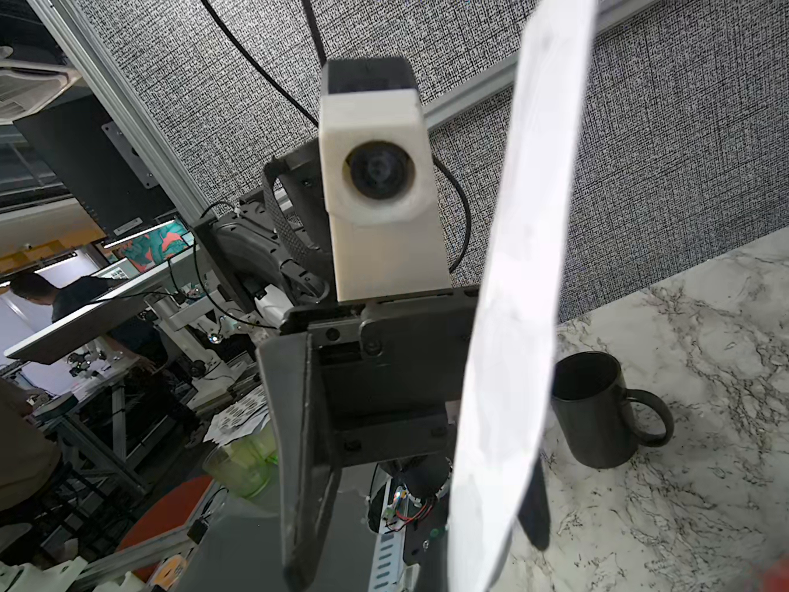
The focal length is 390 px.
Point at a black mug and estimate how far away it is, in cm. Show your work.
Position in the image: (591, 399)
Edges: (560, 425), (641, 390)
Size in the image = √((641 - 560)² + (425 - 390)²) = 88 px
Real size ≈ 9.4 cm
Depth = focal length · real size / size in the image = 390 · 9.4 / 88 = 41.7 cm
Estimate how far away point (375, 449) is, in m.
0.175
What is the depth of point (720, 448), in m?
0.414
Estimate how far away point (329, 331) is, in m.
0.158
